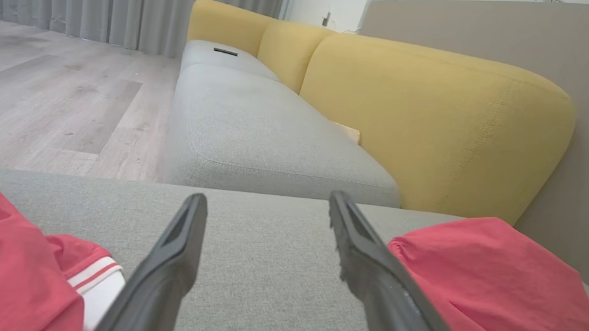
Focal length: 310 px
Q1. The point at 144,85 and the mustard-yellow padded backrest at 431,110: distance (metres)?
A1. About 1.971 m

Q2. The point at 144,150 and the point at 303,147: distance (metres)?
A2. About 0.830 m

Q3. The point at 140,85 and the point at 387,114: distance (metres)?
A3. About 1.812 m

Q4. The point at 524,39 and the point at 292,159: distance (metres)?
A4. About 0.828 m

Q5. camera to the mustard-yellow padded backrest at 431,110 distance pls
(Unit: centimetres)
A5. About 84.2 cm

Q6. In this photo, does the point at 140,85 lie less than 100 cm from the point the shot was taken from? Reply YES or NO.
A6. NO

